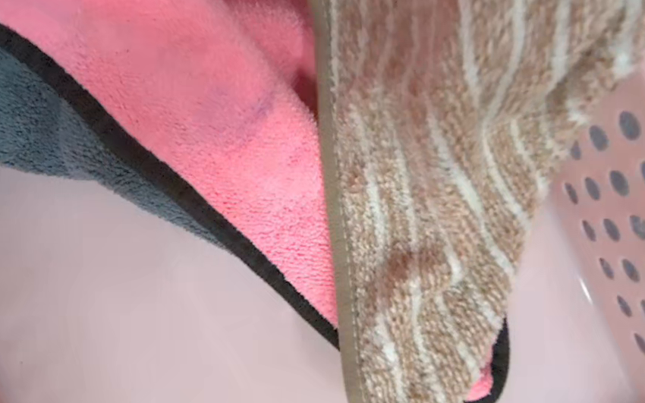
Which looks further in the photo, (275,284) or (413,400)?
(275,284)

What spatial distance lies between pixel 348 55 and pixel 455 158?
0.054 metres

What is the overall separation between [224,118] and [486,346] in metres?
0.118

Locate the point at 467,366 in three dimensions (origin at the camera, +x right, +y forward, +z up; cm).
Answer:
(5.1, 17.3, -5.4)

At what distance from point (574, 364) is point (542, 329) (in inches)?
0.74

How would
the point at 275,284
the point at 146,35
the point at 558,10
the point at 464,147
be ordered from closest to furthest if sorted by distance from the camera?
1. the point at 558,10
2. the point at 464,147
3. the point at 146,35
4. the point at 275,284

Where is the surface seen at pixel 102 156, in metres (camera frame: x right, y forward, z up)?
(-0.077, 0.185, 0.014)

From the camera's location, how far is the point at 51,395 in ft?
0.697

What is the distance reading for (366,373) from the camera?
6.81 inches

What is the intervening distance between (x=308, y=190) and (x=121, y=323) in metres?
0.097

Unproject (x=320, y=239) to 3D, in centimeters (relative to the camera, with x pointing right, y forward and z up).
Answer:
(0.0, 19.0, -1.4)

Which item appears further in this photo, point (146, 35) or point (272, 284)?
point (272, 284)

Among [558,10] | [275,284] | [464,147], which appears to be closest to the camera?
[558,10]

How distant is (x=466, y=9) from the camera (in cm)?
13.4

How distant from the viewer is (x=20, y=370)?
21.4 centimetres

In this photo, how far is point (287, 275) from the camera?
195mm

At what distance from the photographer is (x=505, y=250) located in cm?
17.2

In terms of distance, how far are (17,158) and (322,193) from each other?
4.57 inches

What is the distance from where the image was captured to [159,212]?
7.85 inches

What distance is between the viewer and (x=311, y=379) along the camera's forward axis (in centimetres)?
21.0

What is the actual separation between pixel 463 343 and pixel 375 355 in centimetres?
3.1

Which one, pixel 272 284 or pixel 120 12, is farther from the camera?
pixel 272 284

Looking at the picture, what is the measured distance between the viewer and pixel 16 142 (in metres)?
0.195
